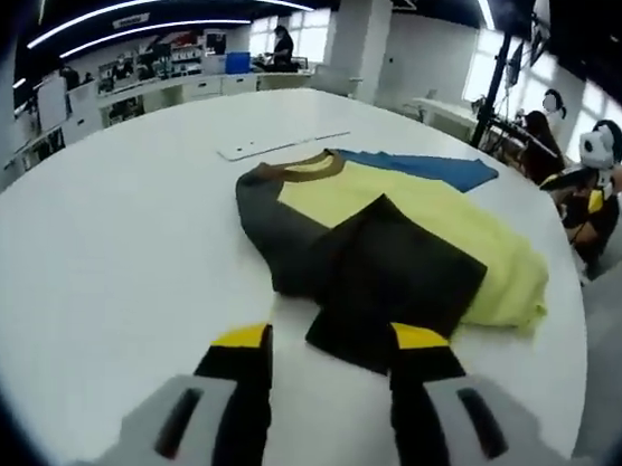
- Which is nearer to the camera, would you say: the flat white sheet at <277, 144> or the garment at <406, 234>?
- the garment
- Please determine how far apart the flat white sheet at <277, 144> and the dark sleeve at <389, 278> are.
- roughly 32.6 cm
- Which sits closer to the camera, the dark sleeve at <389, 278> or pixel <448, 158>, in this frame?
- the dark sleeve at <389, 278>
